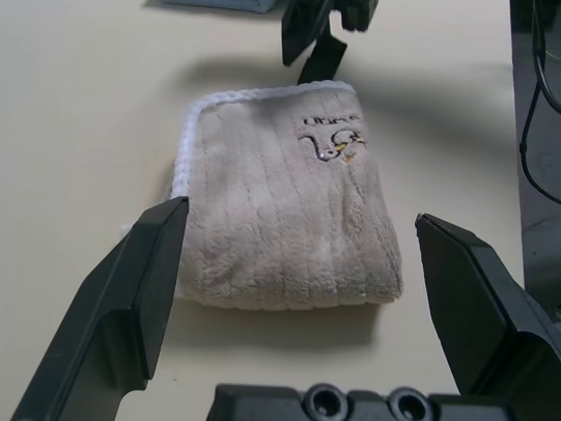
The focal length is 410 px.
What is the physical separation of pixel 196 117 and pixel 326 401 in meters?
0.254

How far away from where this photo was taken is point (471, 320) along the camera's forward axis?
9.4 centimetres

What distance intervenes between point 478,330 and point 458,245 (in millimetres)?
21

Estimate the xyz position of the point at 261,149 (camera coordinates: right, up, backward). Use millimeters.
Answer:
(-13, 41, -272)

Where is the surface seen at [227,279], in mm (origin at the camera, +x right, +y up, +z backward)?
(-28, -37, -219)

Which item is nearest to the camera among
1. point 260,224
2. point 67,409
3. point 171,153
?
point 67,409

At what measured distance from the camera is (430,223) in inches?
4.72

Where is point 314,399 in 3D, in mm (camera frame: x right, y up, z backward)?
(5, -28, -62)

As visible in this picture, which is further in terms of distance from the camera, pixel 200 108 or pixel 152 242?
pixel 200 108

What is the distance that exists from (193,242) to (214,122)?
3.95 inches

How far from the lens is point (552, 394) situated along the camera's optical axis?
75 mm

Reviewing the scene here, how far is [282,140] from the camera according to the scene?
27.7 cm

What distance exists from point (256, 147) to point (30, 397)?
0.225 metres

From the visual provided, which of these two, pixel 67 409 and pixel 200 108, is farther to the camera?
pixel 200 108

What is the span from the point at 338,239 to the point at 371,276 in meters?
0.026

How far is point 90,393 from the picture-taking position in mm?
71

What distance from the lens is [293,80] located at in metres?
0.381

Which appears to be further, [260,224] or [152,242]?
[260,224]

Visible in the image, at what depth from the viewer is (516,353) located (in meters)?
0.082

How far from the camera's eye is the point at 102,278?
84 mm

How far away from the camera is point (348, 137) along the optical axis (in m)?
0.270

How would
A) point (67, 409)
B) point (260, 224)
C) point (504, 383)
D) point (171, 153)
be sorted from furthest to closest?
point (171, 153), point (260, 224), point (504, 383), point (67, 409)

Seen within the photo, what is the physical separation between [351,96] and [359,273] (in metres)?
0.144
